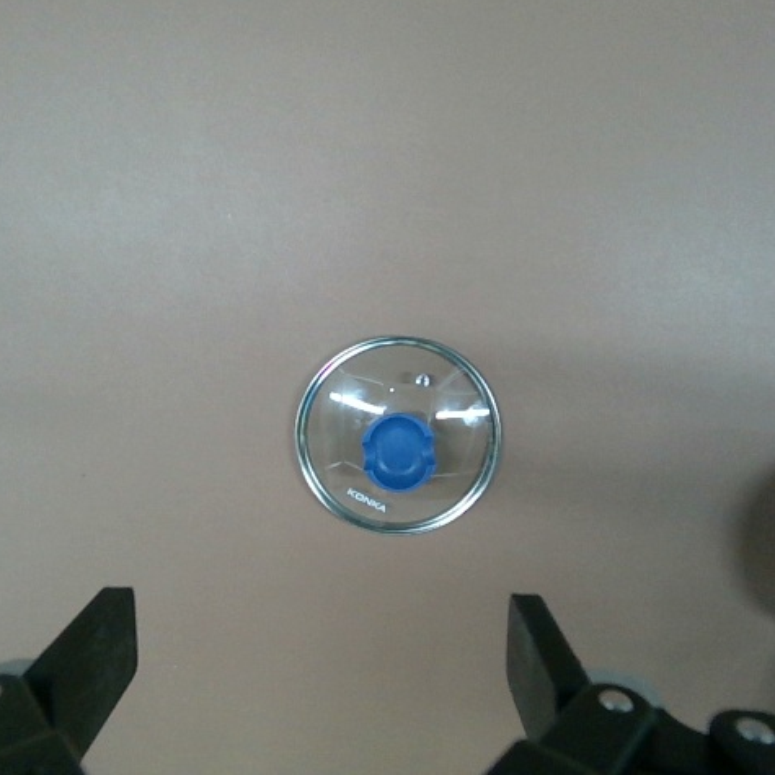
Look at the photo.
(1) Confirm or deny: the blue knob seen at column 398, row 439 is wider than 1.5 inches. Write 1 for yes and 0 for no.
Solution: 1
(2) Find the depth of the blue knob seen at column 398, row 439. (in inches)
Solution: About 19.2 inches.
